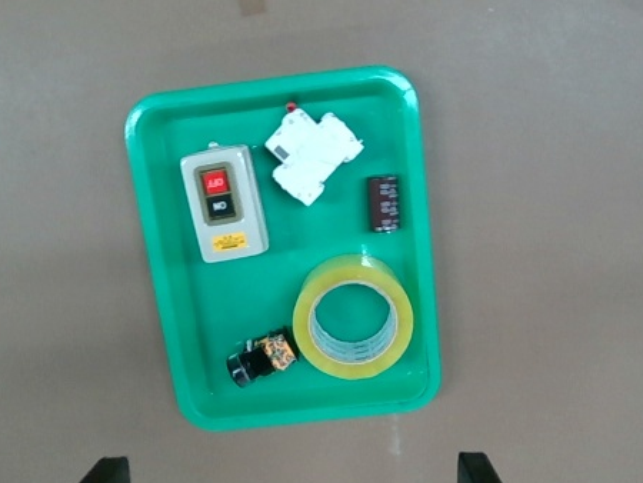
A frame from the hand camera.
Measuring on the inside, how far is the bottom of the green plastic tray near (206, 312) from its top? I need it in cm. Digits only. 2.8
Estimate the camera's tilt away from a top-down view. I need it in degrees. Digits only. 12
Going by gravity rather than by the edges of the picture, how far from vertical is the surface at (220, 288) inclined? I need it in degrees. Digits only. 89
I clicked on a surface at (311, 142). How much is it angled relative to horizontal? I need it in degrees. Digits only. 4
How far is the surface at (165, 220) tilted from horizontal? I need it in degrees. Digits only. 61
